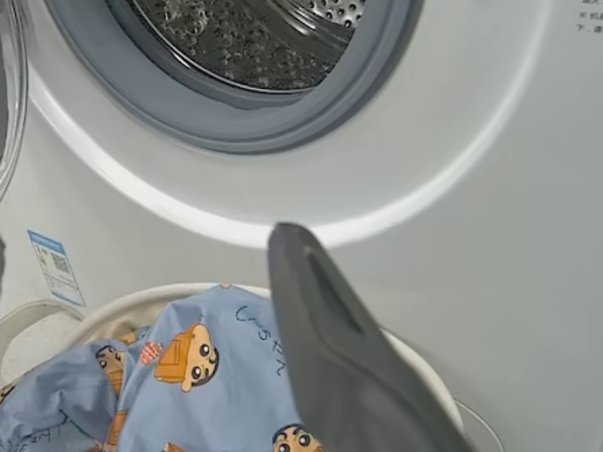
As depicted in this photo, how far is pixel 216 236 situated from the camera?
580 millimetres

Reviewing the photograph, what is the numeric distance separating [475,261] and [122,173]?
319mm

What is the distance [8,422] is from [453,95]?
0.353m

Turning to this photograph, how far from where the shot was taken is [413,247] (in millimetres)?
483

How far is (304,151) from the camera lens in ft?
1.672

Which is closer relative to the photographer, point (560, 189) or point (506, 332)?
point (560, 189)

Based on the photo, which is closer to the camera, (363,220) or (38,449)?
(38,449)

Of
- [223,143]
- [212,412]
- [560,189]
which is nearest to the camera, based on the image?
[560,189]

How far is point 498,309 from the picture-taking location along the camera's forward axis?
0.482m

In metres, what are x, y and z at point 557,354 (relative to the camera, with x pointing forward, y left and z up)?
(0.479, -0.156, -0.079)

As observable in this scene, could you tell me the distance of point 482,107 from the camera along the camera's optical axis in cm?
41.4

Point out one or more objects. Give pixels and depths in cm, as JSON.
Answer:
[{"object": "blue label", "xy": [53, 266], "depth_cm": 78.6}, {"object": "clothes", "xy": [208, 421], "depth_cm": 46.6}]

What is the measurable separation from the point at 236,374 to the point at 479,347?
0.549 feet

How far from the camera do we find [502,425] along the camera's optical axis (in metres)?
0.544

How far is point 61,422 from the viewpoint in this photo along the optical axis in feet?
1.505

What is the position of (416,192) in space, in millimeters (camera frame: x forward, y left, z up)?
(473, -73, 24)

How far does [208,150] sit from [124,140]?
0.312 feet

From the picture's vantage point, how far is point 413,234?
47.5cm
